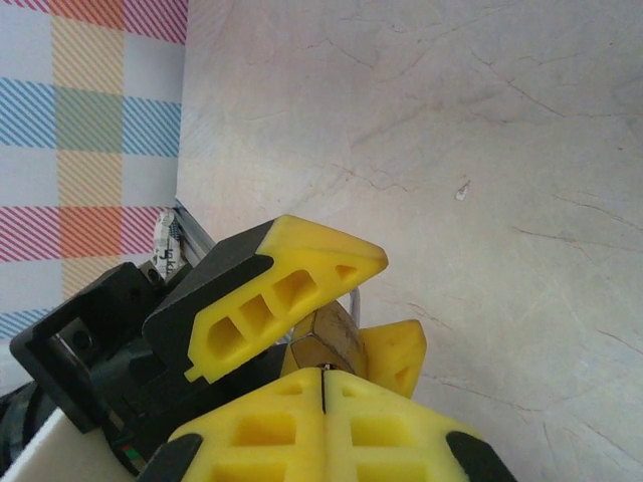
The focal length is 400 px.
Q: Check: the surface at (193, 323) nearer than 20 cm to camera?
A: Yes.
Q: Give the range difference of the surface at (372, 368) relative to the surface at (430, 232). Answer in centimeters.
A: -9.0
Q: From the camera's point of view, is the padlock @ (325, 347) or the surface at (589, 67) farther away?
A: surface at (589, 67)
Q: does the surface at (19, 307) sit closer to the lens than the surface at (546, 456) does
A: No.
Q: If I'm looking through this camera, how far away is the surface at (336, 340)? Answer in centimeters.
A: 11.6
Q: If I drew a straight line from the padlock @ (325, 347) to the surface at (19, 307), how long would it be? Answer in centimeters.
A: 69.9
